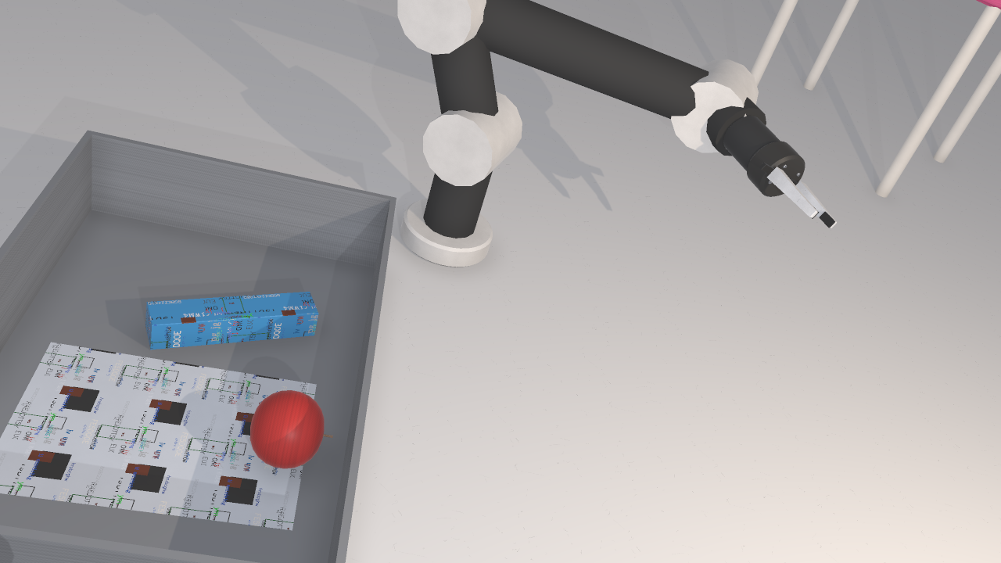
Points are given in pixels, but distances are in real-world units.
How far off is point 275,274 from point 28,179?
14.46 inches

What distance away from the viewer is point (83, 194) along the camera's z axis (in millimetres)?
1164

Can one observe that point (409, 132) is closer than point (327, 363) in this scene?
No

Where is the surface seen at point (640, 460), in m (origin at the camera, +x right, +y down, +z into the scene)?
(0.174, 0.223, 1.122)

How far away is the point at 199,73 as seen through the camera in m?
1.593

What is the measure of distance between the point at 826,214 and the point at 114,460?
0.889 metres

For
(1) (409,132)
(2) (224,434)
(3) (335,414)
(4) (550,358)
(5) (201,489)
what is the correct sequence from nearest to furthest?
(5) (201,489), (2) (224,434), (3) (335,414), (4) (550,358), (1) (409,132)

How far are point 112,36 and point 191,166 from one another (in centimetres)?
59.6

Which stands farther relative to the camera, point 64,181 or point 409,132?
point 409,132

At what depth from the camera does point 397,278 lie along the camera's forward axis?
1.281m

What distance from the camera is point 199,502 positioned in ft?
2.964

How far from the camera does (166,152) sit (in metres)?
1.166

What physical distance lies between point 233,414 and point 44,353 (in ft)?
0.716

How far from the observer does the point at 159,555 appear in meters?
0.718

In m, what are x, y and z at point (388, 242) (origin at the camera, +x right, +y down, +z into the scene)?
(-0.141, -0.049, 1.135)

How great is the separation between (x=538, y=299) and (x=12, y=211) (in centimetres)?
71.6

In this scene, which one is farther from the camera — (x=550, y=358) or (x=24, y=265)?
(x=550, y=358)

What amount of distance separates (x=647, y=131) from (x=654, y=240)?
42.9cm

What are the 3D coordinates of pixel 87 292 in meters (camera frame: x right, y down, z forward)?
(-0.498, 0.013, 1.093)

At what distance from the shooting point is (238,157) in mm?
1416

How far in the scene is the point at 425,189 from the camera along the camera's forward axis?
4.886ft

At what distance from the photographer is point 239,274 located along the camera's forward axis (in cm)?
119.2

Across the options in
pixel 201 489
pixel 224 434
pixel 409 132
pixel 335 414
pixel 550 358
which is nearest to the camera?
pixel 201 489
